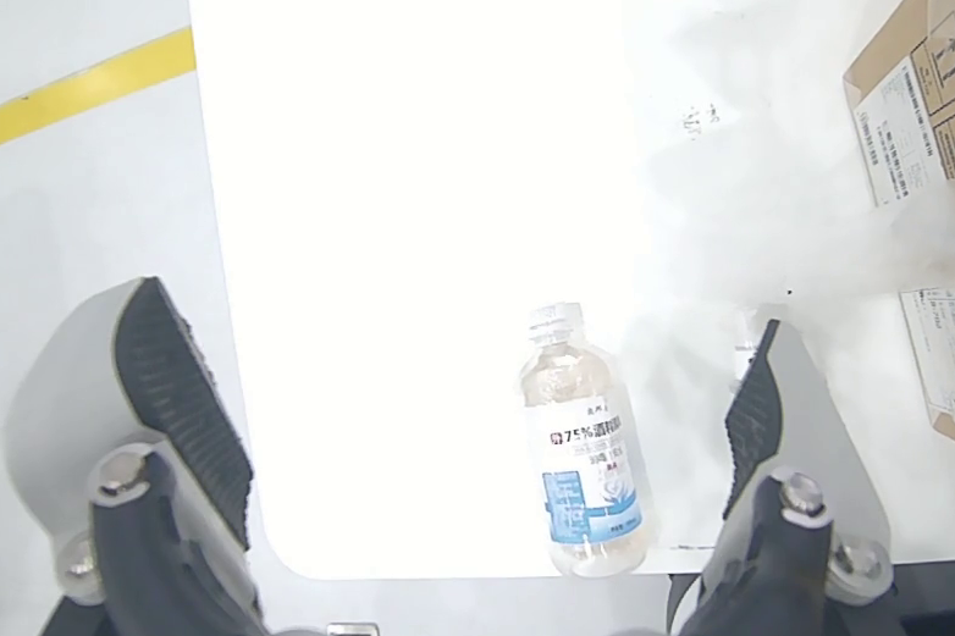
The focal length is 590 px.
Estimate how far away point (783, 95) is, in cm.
38.7
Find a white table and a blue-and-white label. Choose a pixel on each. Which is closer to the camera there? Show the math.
White table: at (448, 77), depth ~ 45.6 cm
Blue-and-white label: at (578, 457), depth ~ 36.9 cm
Depths: 36.9 < 45.6
Answer: blue-and-white label
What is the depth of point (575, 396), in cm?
37.8
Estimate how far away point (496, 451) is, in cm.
45.0
